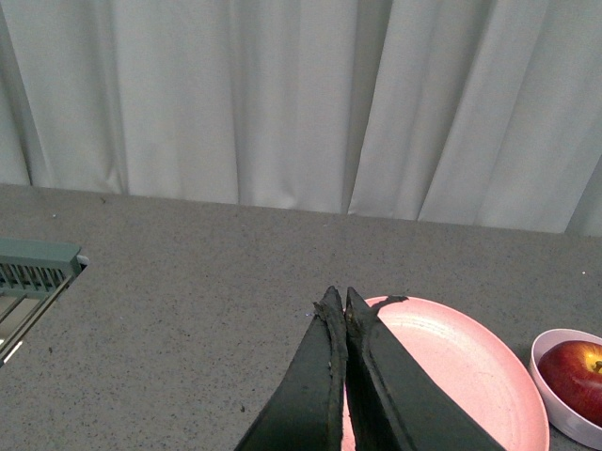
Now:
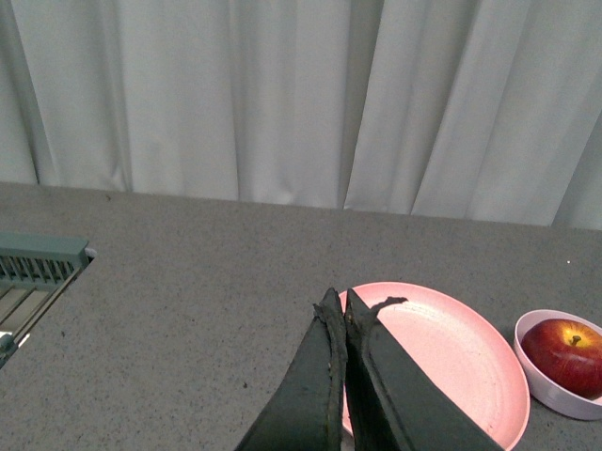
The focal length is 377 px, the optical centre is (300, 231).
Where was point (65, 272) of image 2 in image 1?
[57, 280]
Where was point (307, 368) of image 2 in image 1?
on the gripper
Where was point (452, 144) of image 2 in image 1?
[463, 148]
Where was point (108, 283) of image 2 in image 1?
[100, 293]
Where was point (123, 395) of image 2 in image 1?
[112, 419]
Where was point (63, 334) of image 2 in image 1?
[50, 350]
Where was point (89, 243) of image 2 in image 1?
[82, 250]
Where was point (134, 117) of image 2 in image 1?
[129, 117]
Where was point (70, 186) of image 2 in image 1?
[64, 188]
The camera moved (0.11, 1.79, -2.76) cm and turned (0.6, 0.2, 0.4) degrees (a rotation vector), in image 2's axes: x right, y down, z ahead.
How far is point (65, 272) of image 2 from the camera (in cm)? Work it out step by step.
Same point in image 1: (57, 280)
Lens distortion: small
Without the rotation = (57, 280) rotated by (-0.6, -0.2, -0.4) degrees = (55, 286)
Parallax in y = 286 - 272 = 14 px
Pixels from centre = 286 - 231 = 55 px
Depth = (focal length * move down - pixels from centre * move ahead) / parallax = (377 * 1.79 - 55 * (-2.76)) / 14 = (674.83 - (-151.8)) / 14 = 826.63 / 14 = 59.0 cm
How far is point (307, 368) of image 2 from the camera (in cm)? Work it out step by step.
Same point in image 1: it moves with the camera, so can't triangulate
Depth by eye ≈ 7.0 cm
